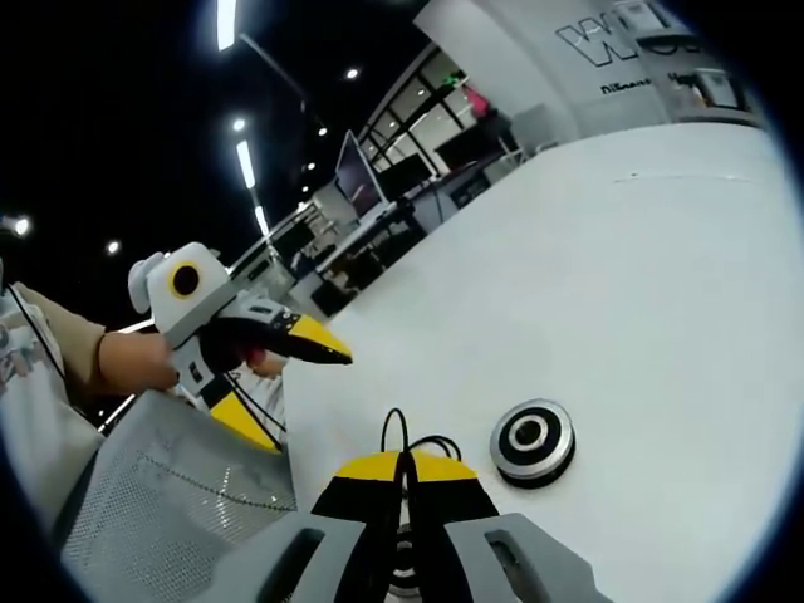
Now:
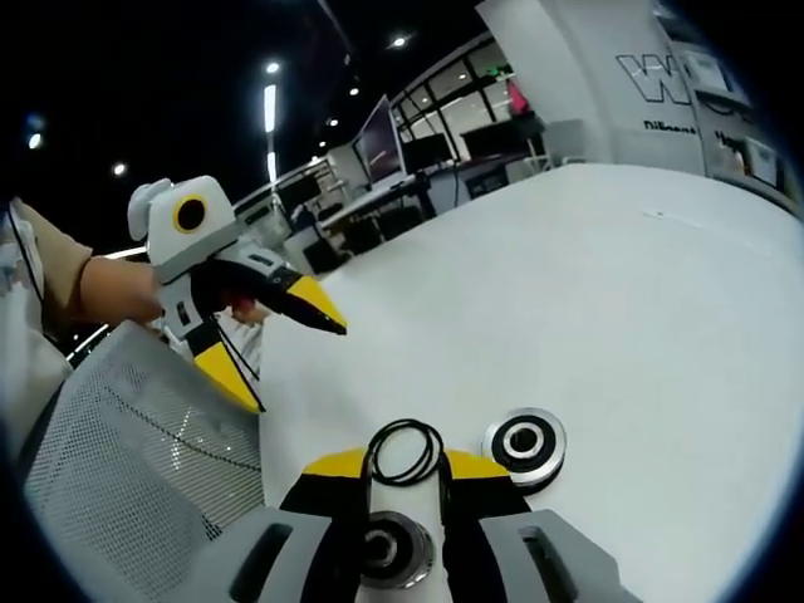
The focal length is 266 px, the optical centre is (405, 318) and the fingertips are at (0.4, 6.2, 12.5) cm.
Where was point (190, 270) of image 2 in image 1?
[197, 332]
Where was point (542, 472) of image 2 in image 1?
[550, 461]
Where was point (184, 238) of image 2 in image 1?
[184, 303]
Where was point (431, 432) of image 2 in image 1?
[446, 441]
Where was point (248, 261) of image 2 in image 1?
[249, 314]
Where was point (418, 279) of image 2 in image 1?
[417, 300]
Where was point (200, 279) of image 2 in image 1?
[208, 339]
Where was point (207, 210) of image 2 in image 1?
[200, 273]
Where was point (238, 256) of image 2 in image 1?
[239, 311]
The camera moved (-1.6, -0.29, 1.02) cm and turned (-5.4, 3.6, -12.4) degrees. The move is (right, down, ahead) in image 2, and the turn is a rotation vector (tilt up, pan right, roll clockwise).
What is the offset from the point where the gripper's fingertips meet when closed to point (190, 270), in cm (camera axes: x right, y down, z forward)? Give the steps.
Same point in image 1: (197, 332)
Lens distortion: too large to triangulate
Estimated depth ≈ 15.2 cm
Right of the camera ≈ -16.5 cm
Down from the camera ≈ -3.7 cm
From the fingertips = (right, down, depth) - fingertips = (-16.5, -3.7, 15.2) - (0.4, 6.2, 12.5) = (-16.9, -9.9, 2.7) cm
Would the fingertips close on that exact spot? no
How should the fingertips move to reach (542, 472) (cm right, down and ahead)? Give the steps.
Same point in image 1: (550, 461)
Lens distortion: too large to triangulate
Estimated depth ≈ 9.2 cm
Right of the camera ≈ 6.1 cm
Down from the camera ≈ 6.9 cm
From the fingertips = (right, down, depth) - fingertips = (6.1, 6.9, 9.2) - (0.4, 6.2, 12.5) = (5.7, 0.7, -3.3) cm
Would the fingertips close on that exact spot? no
